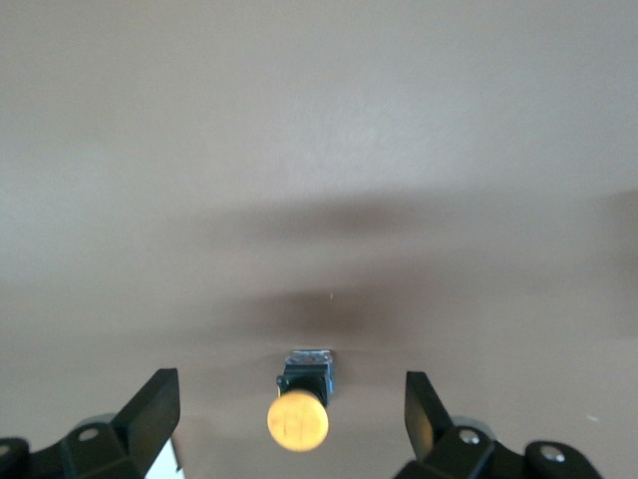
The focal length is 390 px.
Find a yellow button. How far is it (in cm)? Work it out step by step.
Position in the image: (297, 416)
Opposite edges: (284, 394), (311, 449)
Span in the image = sqrt((311 - 284)^2 + (449 - 394)^2) = 61 px
True span: about 3.9 cm
Depth = focal length * true span / span in the image = 390 * 3.9 / 61 = 24.9 cm
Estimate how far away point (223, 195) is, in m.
0.306
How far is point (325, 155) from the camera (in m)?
0.295
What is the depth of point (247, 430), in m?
0.334
